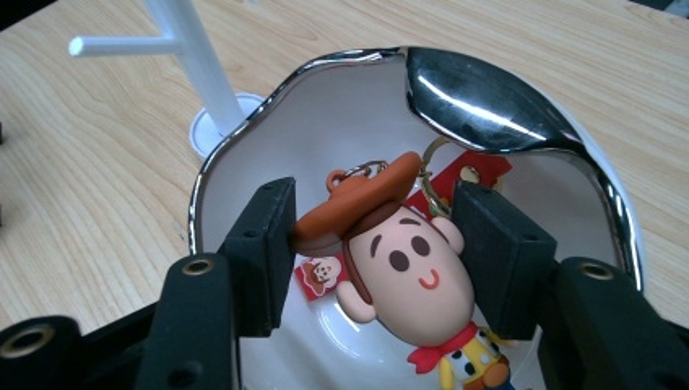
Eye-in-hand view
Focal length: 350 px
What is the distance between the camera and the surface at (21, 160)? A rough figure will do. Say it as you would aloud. Twenty-six centimetres
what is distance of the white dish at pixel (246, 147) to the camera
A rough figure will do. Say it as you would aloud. Thirteen centimetres
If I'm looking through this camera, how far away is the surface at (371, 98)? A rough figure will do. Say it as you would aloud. Thirteen centimetres
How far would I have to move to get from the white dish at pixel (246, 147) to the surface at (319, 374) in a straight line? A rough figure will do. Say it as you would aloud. Ten centimetres
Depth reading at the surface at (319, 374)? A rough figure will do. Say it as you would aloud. Sixteen centimetres
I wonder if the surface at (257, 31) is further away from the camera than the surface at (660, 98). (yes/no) Yes
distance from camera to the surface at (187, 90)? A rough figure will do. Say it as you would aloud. Twenty-eight centimetres
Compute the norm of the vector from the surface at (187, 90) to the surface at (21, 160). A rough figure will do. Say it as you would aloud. Thirteen centimetres
